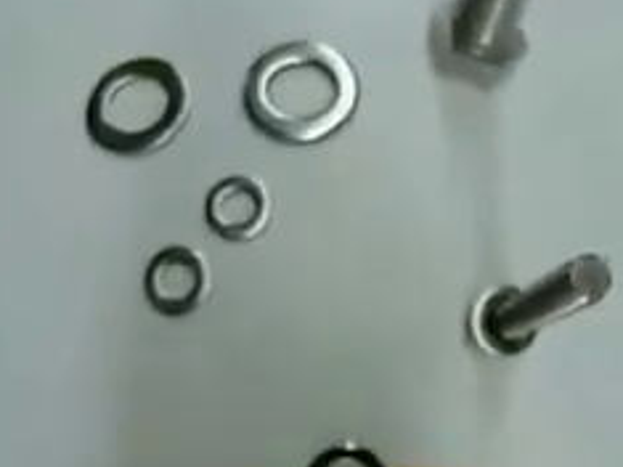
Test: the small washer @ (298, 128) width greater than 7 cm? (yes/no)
No.
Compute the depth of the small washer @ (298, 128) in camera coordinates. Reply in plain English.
From where the picture was taken, the small washer @ (298, 128) is about 0.170 m away.
